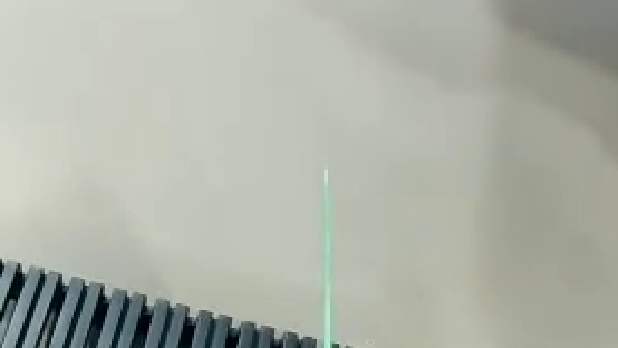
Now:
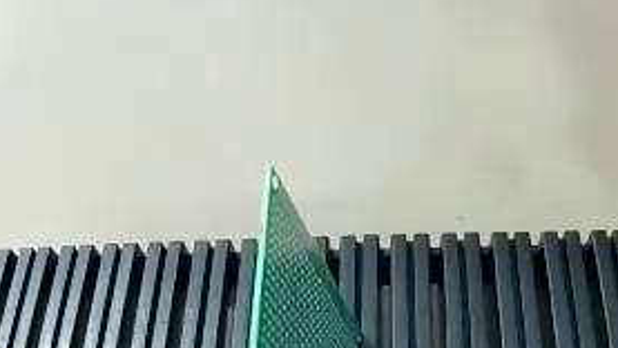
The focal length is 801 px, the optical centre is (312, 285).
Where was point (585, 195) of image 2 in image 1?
[474, 343]
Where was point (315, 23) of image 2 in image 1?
[288, 101]
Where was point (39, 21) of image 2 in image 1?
[26, 2]
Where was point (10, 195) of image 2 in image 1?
out of view
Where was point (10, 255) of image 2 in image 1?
out of view
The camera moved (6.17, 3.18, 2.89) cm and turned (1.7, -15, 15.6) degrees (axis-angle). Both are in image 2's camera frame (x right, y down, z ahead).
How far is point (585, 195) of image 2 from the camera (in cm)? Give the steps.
Match in image 1: (474, 343)
Lens distortion: too large to triangulate
Depth ≈ 27.5 cm
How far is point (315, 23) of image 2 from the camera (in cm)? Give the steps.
Match in image 1: (288, 101)
Lens distortion: too large to triangulate
Depth ≈ 33.9 cm
